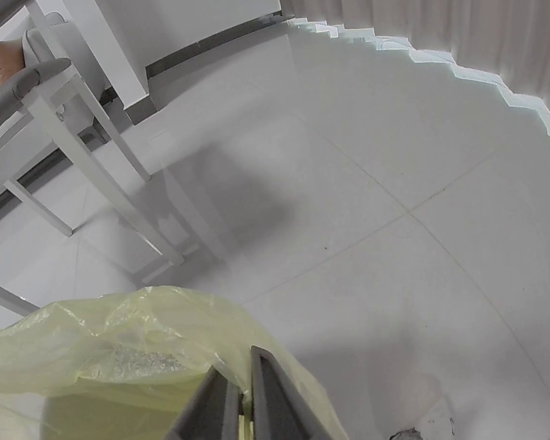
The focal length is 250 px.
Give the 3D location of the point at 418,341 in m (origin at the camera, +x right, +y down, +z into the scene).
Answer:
(0.227, 0.185, 0.342)

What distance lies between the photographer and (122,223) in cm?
63.6

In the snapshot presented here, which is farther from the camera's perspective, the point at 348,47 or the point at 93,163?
the point at 348,47

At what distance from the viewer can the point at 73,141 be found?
257 millimetres

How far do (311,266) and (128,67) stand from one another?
1096mm

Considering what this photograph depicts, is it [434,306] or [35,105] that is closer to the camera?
[35,105]

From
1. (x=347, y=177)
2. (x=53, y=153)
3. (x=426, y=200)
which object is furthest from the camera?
(x=53, y=153)

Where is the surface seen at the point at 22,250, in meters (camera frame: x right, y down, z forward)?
(-0.995, 0.121, 0.688)

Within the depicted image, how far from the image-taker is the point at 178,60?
150.9cm

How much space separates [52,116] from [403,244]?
585 millimetres

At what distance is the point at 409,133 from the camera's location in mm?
616

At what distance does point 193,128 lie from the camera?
86.2 cm

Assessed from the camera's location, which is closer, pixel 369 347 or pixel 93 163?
pixel 93 163

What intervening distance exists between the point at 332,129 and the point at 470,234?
0.439 meters

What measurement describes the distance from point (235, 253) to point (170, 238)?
0.180 m

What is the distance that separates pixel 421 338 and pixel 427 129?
54.1 centimetres

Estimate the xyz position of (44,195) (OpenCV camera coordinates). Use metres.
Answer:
(-1.098, -0.121, 0.892)

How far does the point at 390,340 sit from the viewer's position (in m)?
0.353

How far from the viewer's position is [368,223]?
1.589 feet

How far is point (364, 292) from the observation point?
16.04 inches

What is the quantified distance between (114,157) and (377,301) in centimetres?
105.6

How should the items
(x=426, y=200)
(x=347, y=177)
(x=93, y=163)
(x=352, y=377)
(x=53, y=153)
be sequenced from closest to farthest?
(x=93, y=163) → (x=352, y=377) → (x=426, y=200) → (x=347, y=177) → (x=53, y=153)

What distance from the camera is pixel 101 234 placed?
63.0 cm
